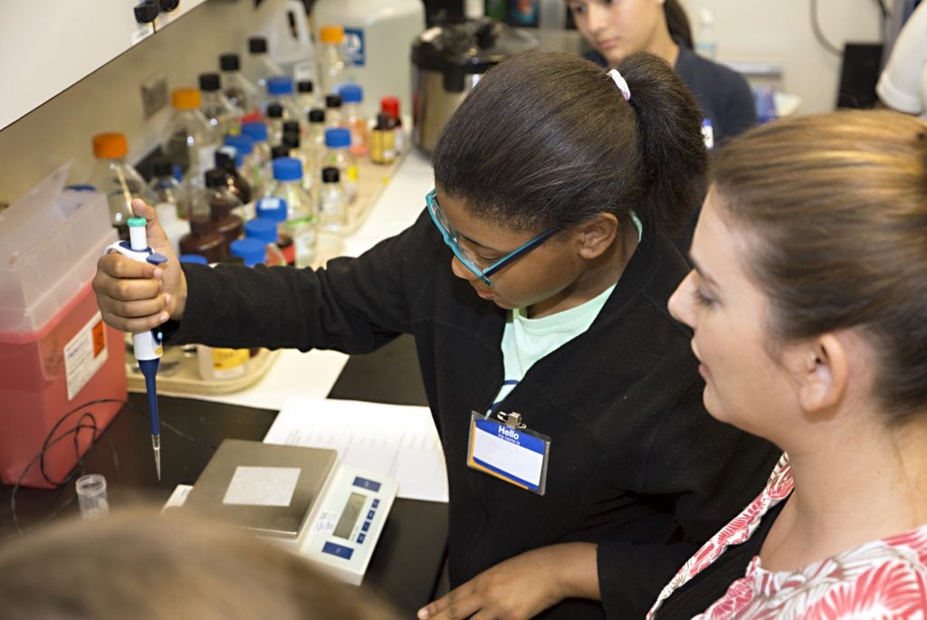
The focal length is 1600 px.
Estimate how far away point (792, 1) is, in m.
3.77
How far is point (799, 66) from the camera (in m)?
3.85
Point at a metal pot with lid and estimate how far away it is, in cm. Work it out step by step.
Pixel: (455, 68)
Edges: (413, 140), (498, 21)
Apparent span = √((498 − 413)² + (140 − 21)²) = 146 px
Actual span ≈ 29.1 cm
Depth = focal length × actual span / apparent span = 1600 × 29.1 / 146 = 318.9 cm
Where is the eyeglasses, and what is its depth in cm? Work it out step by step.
Pixel: (468, 255)
Edges: (428, 214), (514, 260)
Apparent span = √((514 − 428)² + (260 − 214)²) = 98 px
Actual span ≈ 11.2 cm
Depth = focal length × actual span / apparent span = 1600 × 11.2 / 98 = 182.9 cm
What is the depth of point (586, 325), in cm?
184.8
